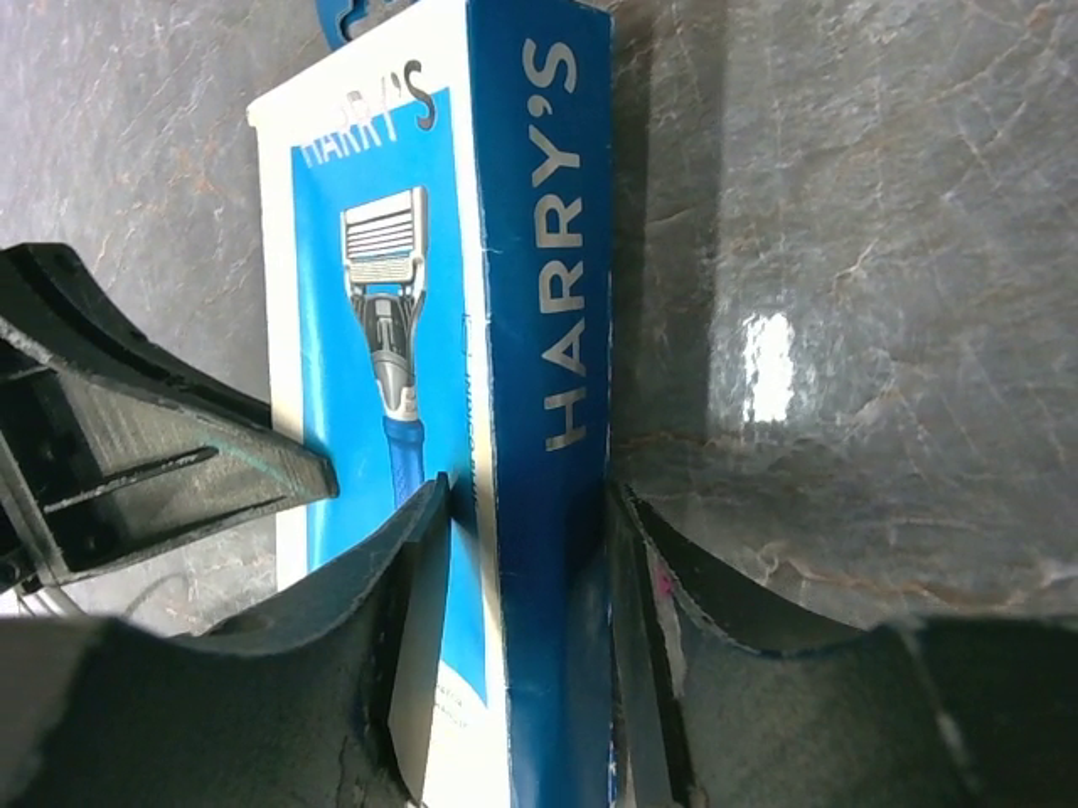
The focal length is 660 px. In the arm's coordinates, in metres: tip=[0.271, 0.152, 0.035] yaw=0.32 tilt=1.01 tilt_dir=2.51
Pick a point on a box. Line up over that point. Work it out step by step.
Box: pixel (435, 159)
Spot straight below the gripper: (527, 497)
Gap right in the picture ≈ -0.007 m
Gap up in the picture ≈ 0.072 m
Picture right, in the arm's axes = (cos(yaw), sin(yaw)) = (cos(0.32), sin(0.32)) = (0.949, 0.315)
Picture up, in the arm's axes = (-sin(yaw), cos(yaw)) = (-0.315, 0.949)
Move = gap right × picture right + gap up × picture up = -0.007 × (0.949, 0.315) + 0.072 × (-0.315, 0.949) = (-0.029, 0.066) m
New position = tip + move = (0.271, 0.152) + (-0.029, 0.066) = (0.242, 0.218) m
Length of the move = √((-0.029)² + 0.066²) = 0.072 m
Lined up before moving (within 0.02 m)? 0.072 ≥ 0.02, so no
